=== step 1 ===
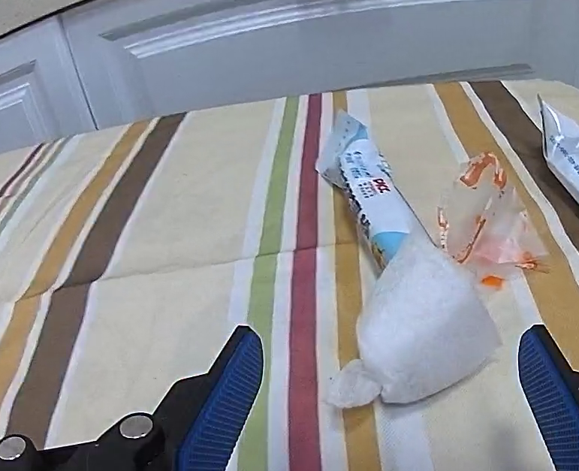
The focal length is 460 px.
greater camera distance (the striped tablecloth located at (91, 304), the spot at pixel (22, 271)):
the spot at pixel (22, 271)
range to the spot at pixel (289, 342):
0.193 meters
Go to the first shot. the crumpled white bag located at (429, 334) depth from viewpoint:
0.146 meters
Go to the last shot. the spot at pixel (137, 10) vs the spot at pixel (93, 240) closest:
the spot at pixel (93, 240)
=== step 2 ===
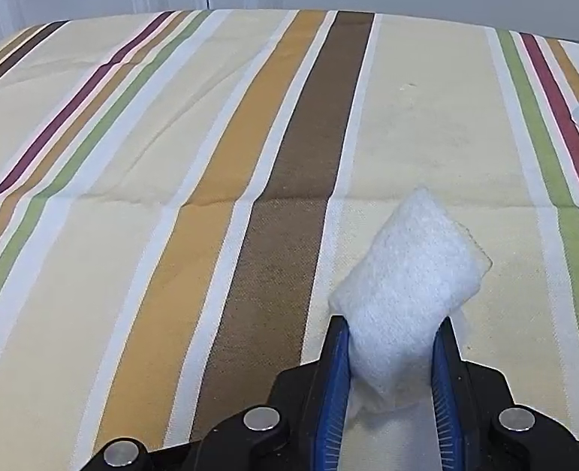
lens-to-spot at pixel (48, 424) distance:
0.135 meters
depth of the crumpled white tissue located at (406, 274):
0.114 meters
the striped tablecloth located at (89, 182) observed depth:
0.216 meters
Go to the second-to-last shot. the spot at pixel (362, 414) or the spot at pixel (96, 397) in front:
the spot at pixel (362, 414)
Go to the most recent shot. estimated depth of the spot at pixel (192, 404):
0.137 meters
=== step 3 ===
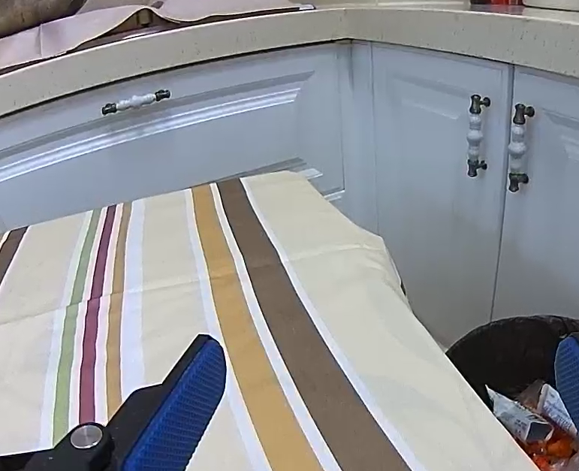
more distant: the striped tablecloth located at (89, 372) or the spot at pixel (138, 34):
the spot at pixel (138, 34)
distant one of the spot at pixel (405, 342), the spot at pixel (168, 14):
the spot at pixel (168, 14)
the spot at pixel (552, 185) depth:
0.503 meters
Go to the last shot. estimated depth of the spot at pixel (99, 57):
0.649 meters
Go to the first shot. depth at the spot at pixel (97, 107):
0.622 meters
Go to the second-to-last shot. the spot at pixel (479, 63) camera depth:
0.267 meters
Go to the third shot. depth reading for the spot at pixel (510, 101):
0.524 meters
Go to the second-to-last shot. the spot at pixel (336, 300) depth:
0.125 meters
